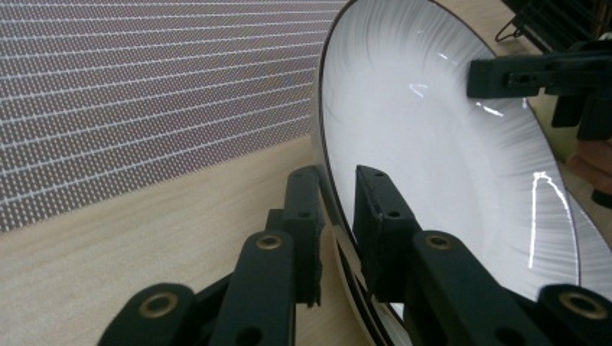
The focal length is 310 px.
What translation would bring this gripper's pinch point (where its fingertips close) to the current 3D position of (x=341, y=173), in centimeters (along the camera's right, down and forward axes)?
(0.6, -0.7, 2.5)

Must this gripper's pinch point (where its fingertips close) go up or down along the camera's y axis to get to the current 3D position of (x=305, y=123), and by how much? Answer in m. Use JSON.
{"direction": "up", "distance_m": 0.040}

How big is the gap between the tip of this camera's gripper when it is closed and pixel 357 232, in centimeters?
2.5

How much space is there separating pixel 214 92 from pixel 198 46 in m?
0.040

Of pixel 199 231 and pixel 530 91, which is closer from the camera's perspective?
pixel 199 231

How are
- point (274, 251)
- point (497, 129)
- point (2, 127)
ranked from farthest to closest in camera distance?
point (497, 129)
point (2, 127)
point (274, 251)

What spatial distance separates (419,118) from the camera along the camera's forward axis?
7.45 inches

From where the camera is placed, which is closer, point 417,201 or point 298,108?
point 417,201

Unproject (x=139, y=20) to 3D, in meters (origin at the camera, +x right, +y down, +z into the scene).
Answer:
(-0.105, -0.095, 0.194)

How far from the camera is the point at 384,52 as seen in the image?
0.587ft

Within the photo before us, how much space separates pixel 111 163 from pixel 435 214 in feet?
0.555

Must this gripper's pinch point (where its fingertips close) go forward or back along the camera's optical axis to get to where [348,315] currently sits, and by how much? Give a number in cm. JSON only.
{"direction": "forward", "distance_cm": 3.6}

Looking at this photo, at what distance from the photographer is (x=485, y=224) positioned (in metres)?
0.188

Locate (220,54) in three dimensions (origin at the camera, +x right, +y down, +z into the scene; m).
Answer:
(-0.057, -0.079, 0.206)

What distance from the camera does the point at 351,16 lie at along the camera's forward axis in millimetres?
158

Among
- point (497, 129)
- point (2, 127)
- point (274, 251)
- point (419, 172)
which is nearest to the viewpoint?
point (274, 251)

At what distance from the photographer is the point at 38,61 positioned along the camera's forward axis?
0.155 m

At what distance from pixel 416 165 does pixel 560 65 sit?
3.87 inches

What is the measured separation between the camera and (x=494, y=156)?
0.202 metres

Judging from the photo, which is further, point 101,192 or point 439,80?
point 439,80

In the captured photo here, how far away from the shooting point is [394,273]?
76mm

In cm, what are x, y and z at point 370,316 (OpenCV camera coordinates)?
(1.8, 4.1, 8.9)

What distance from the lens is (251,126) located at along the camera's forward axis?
18.6 cm

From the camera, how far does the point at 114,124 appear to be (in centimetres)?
15.4

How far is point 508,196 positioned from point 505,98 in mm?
64

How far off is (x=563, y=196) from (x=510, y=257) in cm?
5.4

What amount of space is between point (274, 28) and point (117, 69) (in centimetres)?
12.1
